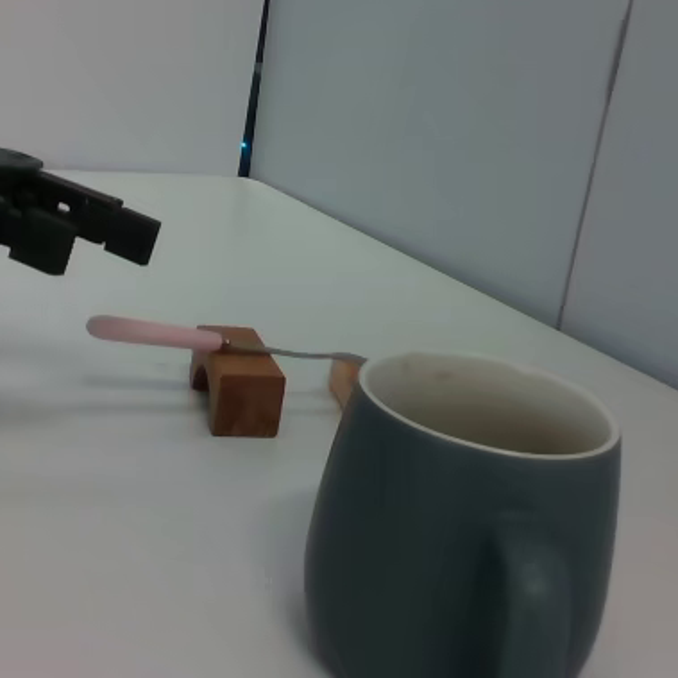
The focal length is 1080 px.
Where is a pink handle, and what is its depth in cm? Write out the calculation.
Location: (126, 330)
Endpoints: (87, 325), (222, 344)
Size in the image = √((222 - 87)² + (344 - 325)²) = 136 px
Real size ≈ 6.0 cm
Distance = focal length × real size / size in the image = 1080 × 6.0 / 136 = 47.6 cm
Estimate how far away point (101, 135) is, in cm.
92.6
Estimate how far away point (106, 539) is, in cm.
37.7
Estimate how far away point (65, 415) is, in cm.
46.5
